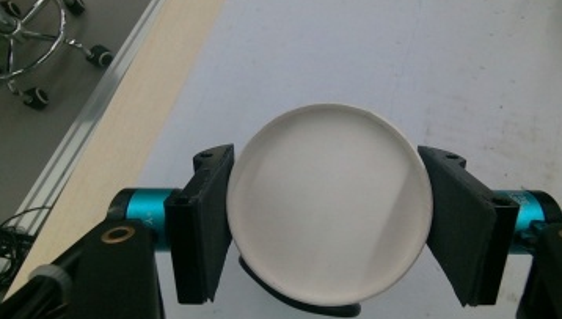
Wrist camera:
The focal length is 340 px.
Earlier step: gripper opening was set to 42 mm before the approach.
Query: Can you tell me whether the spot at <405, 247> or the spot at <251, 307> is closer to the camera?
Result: the spot at <405, 247>
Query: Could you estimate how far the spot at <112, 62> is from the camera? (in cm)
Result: 112.9 centimetres
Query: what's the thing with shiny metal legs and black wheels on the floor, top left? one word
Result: Chair
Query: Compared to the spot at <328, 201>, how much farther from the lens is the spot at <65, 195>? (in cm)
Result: 25.3 centimetres
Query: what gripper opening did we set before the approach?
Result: The gripper opening was set to 42 mm.
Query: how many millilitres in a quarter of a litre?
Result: 250 millilitres
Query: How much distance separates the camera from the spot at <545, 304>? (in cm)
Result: 6.5 centimetres
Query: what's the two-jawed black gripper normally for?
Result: It's used to grasp and hold objects so they can be moved.
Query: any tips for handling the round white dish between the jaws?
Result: Keep it level and squeeze only as hard as needed so it doesn't slip or crack.
